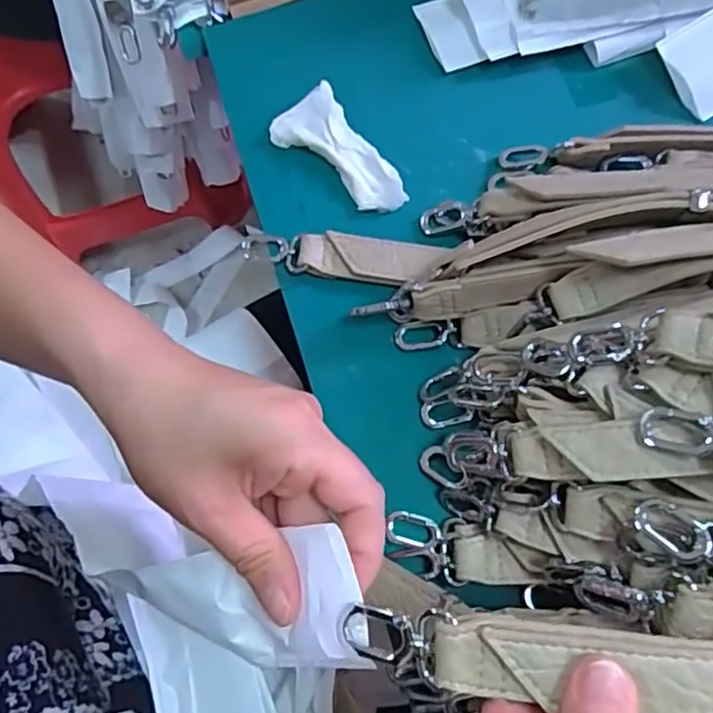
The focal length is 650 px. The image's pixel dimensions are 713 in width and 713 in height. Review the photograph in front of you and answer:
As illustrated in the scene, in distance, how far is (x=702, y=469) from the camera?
25.0 centimetres

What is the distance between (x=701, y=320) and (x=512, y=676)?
155 mm

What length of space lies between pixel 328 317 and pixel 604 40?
0.843 feet

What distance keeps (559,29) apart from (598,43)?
2.8 cm

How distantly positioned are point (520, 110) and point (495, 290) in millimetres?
148

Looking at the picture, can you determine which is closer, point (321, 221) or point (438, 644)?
point (438, 644)

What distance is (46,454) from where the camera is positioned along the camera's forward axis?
440mm

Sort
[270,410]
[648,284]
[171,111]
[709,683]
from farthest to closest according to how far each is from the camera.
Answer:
[171,111] → [648,284] → [270,410] → [709,683]

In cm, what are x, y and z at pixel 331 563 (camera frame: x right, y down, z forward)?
(-0.9, 7.2, 22.7)

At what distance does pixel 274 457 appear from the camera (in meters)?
0.23

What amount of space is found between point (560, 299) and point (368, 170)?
0.485 ft

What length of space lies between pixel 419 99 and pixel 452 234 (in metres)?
0.10

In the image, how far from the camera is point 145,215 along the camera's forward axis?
3.590ft

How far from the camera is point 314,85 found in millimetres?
417

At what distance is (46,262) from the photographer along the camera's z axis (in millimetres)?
287

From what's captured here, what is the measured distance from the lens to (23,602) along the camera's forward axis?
248 mm

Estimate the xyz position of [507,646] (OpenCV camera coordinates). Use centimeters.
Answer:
(4.5, 8.7, 19.5)

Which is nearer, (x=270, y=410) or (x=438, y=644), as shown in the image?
(x=438, y=644)

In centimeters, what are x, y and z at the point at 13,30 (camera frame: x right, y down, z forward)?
(-40.7, -38.6, 77.0)

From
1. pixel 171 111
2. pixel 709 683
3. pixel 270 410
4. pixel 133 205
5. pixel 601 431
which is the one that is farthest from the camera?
pixel 133 205

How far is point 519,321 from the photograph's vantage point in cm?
35.2

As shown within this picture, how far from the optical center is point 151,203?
2.965 ft

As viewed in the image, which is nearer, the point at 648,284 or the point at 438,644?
the point at 438,644
